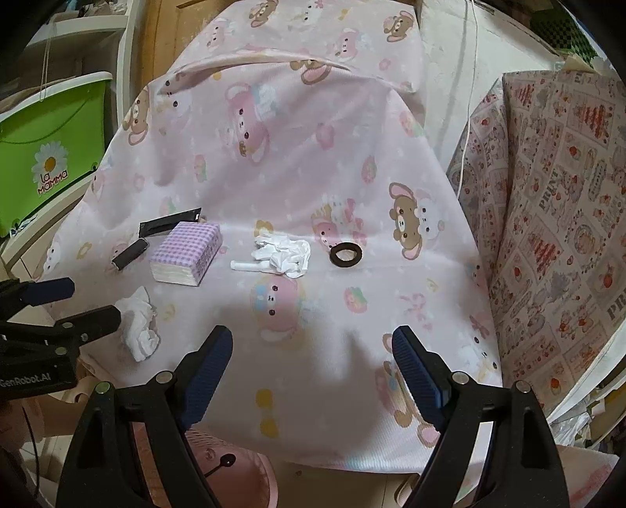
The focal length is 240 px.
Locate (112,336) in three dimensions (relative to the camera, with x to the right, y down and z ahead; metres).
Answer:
(-0.172, 0.063, 0.146)

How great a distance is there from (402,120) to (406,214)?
0.114m

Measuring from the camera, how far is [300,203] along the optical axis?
258mm

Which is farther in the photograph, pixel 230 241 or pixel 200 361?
pixel 230 241

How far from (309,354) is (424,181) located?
225 millimetres

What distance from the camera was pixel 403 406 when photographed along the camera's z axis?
0.455ft

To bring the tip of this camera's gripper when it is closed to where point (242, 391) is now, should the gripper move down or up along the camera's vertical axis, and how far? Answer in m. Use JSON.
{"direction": "down", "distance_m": 0.049}

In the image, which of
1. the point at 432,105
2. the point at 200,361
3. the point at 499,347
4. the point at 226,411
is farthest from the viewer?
the point at 432,105

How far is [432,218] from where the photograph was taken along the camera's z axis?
263 millimetres

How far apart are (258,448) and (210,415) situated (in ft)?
0.121

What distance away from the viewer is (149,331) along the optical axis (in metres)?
0.148

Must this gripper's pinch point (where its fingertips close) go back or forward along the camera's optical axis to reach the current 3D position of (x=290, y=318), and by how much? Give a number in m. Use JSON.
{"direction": "forward", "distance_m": 0.064}

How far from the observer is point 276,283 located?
0.729 feet

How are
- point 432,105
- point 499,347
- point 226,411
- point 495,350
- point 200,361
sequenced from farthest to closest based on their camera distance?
point 432,105
point 499,347
point 495,350
point 226,411
point 200,361

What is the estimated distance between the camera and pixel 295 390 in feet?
0.477

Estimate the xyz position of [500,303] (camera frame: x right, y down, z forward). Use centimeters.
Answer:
(26.1, 5.5, 25.7)

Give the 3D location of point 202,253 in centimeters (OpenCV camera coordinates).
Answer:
(-10.3, -1.0, 20.6)

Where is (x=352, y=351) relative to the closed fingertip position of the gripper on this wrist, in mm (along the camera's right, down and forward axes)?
(29, 31, 44)

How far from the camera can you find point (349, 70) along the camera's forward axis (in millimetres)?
175

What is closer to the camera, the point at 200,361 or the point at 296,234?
the point at 200,361

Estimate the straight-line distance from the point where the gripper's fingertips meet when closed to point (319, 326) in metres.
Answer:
0.062

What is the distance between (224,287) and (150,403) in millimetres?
161

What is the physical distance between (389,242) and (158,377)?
10.70 inches

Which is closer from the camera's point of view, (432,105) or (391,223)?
(391,223)

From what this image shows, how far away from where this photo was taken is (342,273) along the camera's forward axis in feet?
0.796

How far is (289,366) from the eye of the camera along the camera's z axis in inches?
6.27

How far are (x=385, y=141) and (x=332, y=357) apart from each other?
224 mm
